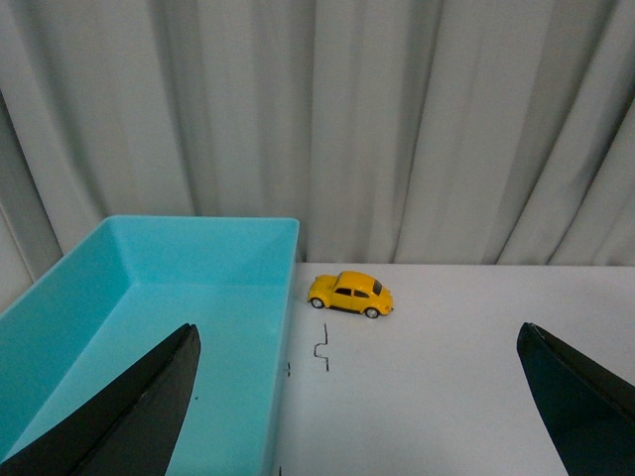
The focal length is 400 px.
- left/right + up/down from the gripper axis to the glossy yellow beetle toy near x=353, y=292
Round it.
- right by 1 inch; down by 9 inches
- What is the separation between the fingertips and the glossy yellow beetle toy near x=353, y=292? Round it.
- 15 inches
